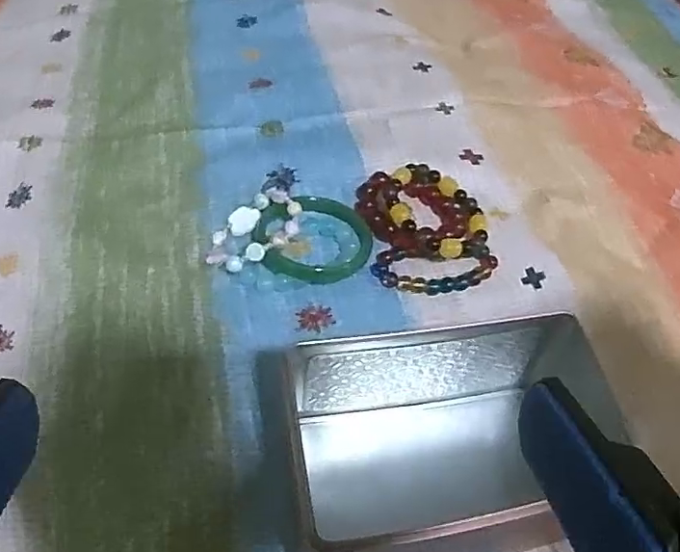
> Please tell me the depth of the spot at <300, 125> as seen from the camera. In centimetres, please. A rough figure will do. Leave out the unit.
45
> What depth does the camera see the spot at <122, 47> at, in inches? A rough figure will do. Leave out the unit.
20
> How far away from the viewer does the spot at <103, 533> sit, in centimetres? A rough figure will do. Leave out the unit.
24
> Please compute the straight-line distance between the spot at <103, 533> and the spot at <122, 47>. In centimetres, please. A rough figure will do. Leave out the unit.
44
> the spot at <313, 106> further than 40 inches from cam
no
